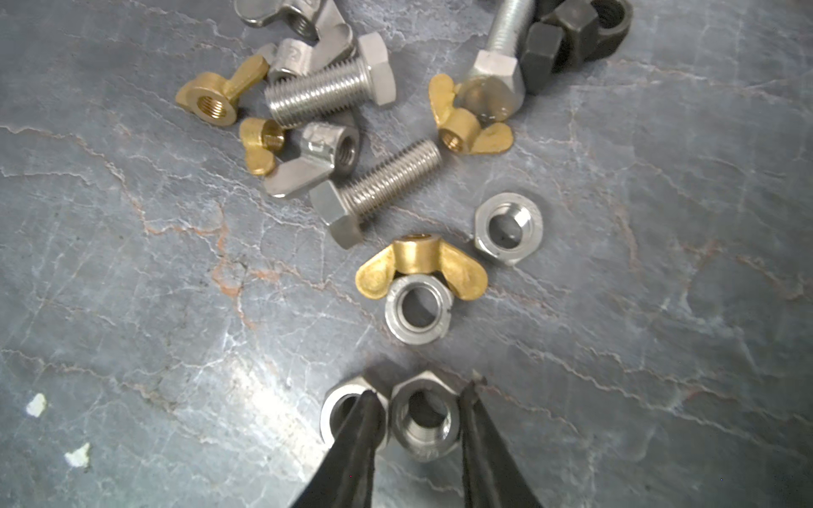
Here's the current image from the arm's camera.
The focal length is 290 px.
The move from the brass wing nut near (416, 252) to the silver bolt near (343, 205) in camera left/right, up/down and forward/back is 25mm to the left, 15mm up and 1mm back.
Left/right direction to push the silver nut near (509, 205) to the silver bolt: left.
